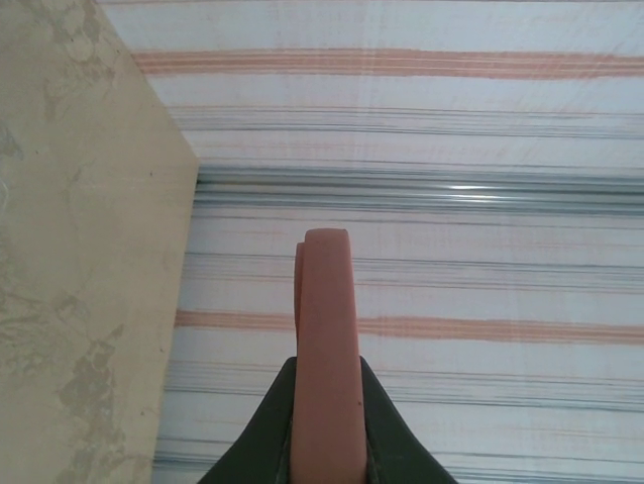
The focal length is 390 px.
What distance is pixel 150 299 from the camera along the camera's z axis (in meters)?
0.539

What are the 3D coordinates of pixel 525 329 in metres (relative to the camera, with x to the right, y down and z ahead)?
(0.351, 0.151, 0.679)

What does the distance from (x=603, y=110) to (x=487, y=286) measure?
1.053 feet

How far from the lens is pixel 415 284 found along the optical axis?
0.704 m

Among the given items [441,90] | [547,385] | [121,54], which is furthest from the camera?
[547,385]

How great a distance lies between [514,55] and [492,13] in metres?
0.071

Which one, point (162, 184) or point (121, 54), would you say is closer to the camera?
point (121, 54)

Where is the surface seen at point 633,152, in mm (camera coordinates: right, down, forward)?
(496, -143, 624)

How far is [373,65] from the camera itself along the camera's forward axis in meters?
0.475

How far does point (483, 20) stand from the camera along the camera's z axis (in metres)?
0.408

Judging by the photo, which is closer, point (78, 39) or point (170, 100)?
point (78, 39)

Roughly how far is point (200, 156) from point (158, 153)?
0.146 m

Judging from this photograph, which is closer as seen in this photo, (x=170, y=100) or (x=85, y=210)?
(x=85, y=210)

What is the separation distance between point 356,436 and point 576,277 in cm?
78.1

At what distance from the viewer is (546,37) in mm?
425

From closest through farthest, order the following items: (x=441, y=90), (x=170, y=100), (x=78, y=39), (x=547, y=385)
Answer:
(x=78, y=39) < (x=441, y=90) < (x=170, y=100) < (x=547, y=385)

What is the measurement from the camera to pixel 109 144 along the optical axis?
0.428m

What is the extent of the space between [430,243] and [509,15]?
401mm

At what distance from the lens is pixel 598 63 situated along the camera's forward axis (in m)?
0.456

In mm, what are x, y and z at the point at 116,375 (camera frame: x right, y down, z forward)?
(-242, 157, 458)

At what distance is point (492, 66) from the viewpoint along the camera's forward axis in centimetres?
46.7

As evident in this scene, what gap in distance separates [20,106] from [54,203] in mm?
84

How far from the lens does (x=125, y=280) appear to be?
474 millimetres
